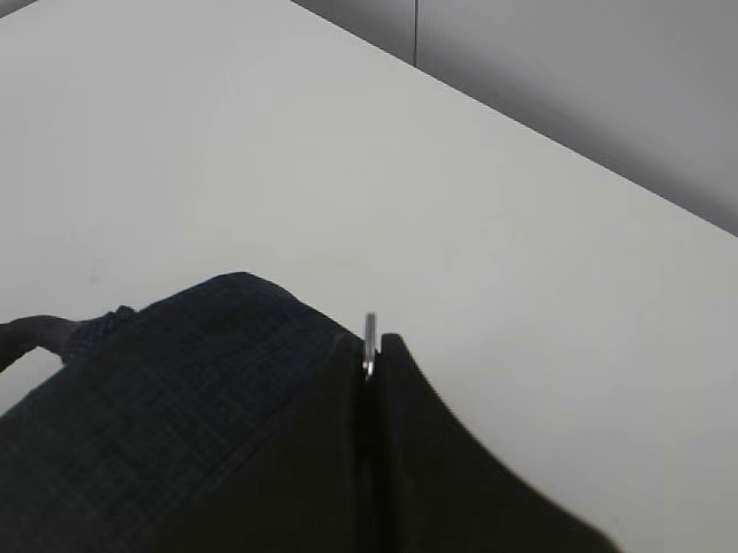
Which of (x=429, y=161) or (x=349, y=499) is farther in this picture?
(x=429, y=161)

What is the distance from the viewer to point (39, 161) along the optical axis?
0.456m

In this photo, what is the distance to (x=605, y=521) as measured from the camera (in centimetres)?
27.8

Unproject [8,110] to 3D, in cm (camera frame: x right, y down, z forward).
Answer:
(-31.7, -12.7, 49.8)

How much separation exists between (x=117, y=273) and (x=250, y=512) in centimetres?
36.2

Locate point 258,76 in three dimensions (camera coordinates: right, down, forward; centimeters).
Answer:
(-10.0, -15.9, 50.4)

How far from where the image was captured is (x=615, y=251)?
37.3 cm

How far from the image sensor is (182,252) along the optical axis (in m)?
0.393

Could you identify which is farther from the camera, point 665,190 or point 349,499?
point 665,190

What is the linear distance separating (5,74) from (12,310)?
0.914 feet

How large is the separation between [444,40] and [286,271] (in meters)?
0.267

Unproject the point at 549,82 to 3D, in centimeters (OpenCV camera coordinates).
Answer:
(13.8, -13.5, 44.4)

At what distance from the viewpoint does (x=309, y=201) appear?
415mm

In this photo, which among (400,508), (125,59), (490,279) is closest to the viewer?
(400,508)

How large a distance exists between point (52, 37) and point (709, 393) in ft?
2.061

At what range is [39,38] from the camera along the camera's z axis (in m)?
0.560

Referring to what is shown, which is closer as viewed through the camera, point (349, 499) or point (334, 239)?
point (349, 499)

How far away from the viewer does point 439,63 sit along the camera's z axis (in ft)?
1.730

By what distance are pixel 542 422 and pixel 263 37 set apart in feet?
1.390

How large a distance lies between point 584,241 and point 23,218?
1.318ft

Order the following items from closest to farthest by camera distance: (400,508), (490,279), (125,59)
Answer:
1. (400,508)
2. (490,279)
3. (125,59)

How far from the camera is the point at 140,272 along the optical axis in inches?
15.20

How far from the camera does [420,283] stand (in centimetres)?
36.8
